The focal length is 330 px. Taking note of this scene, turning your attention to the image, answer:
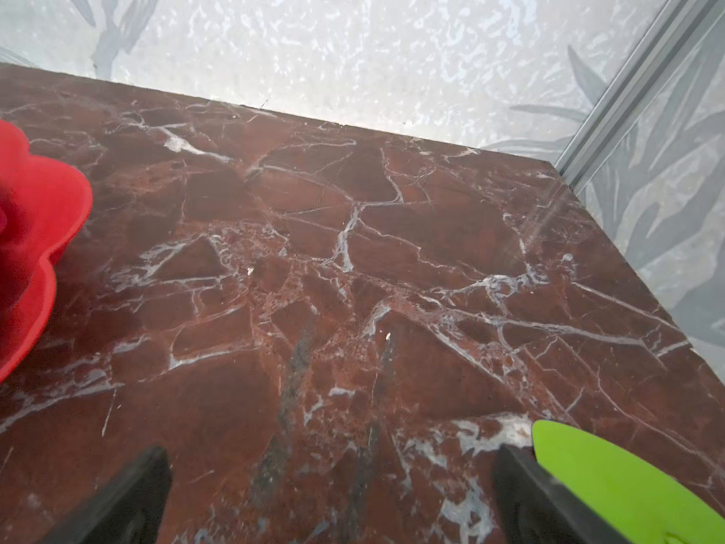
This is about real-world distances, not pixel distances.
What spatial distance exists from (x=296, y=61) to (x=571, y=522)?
430mm

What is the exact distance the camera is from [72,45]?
345 millimetres

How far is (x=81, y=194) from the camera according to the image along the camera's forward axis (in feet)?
0.536

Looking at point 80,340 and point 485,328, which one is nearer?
point 80,340

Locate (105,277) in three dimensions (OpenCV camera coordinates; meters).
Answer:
(-0.161, 0.003, 0.191)

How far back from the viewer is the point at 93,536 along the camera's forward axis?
2.34 inches

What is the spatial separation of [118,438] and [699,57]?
56.4 centimetres

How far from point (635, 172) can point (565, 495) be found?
45.2 centimetres

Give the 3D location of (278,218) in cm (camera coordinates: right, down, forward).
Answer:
(-7.0, -4.1, 26.5)

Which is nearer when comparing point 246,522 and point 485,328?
point 246,522

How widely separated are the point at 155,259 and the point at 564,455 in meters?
0.266

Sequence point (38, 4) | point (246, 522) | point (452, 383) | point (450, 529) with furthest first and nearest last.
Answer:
point (38, 4) > point (452, 383) > point (450, 529) > point (246, 522)

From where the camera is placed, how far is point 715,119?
0.347 m

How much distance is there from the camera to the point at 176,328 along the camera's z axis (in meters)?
0.183

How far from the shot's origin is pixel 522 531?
0.086m

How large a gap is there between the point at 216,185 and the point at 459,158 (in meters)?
0.279

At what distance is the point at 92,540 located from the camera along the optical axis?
59 mm

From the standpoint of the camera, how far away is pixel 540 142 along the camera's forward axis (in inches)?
18.33

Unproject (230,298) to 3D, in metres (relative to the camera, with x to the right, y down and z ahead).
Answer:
(-0.086, 0.016, 0.205)

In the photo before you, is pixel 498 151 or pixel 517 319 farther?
pixel 498 151

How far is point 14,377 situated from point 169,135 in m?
0.235

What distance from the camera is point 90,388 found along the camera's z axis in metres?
0.151

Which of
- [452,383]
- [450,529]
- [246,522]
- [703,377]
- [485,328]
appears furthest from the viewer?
[703,377]
